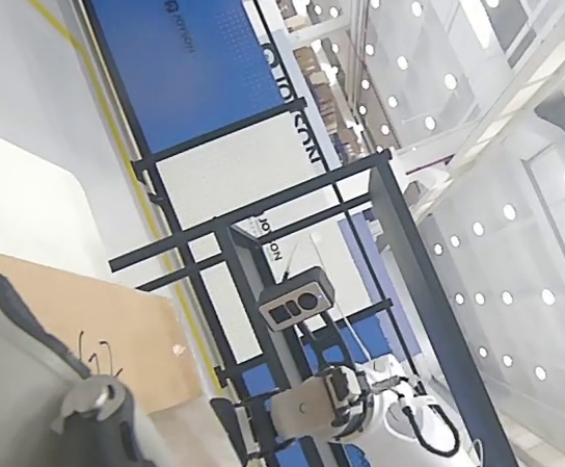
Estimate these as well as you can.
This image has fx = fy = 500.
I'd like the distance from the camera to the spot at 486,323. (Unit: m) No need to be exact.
Maybe 6.33 m.
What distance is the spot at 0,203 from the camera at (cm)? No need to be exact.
Depth: 57 cm.
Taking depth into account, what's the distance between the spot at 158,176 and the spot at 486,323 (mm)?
Best guess: 4877 mm.
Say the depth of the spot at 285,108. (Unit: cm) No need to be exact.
The spot at 285,108 sits about 323 cm away.
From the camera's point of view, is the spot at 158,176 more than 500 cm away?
No.
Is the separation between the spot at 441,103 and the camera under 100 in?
No.
